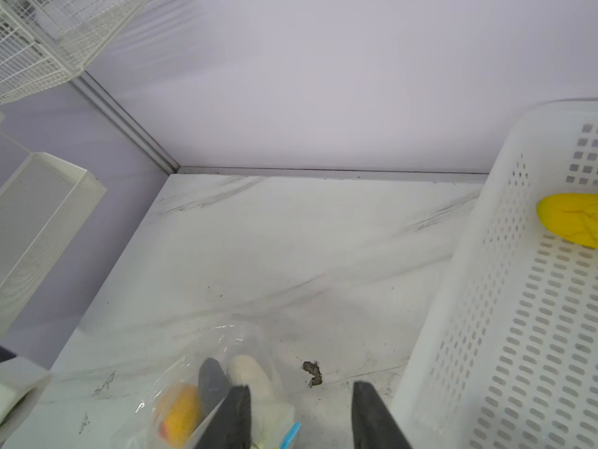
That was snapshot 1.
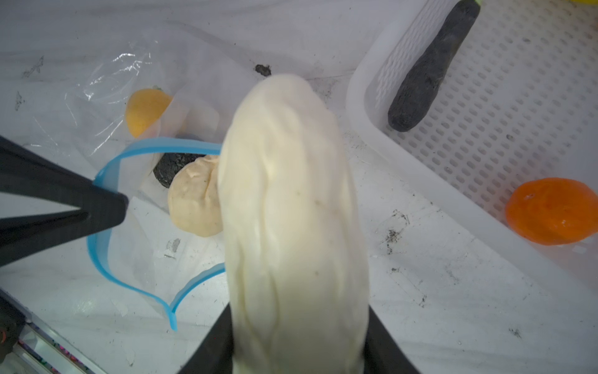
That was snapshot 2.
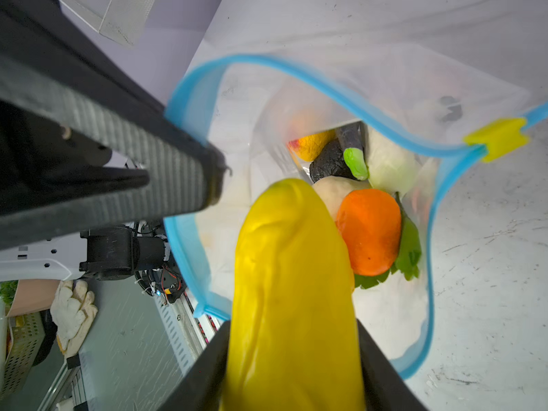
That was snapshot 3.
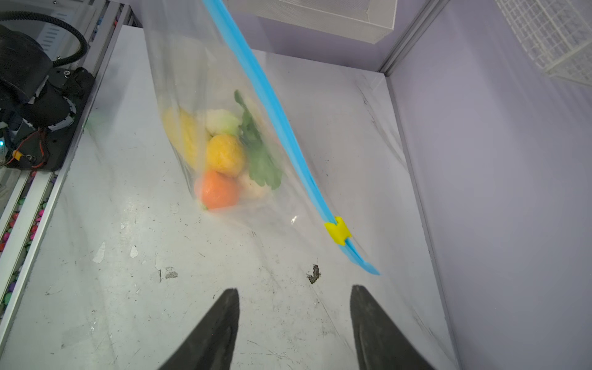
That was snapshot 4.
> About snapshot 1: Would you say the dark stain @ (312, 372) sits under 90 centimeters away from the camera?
Yes.
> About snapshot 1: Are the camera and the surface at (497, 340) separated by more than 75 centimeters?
No.
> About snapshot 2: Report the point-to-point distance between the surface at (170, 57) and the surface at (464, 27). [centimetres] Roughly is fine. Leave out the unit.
37
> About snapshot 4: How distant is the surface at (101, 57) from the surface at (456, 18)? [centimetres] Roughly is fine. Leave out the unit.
79
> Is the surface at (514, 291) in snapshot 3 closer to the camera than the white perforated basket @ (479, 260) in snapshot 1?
Yes.
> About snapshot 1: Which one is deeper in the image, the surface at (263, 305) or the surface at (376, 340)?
surface at (263, 305)
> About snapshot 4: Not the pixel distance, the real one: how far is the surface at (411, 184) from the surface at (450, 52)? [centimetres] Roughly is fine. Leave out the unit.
30
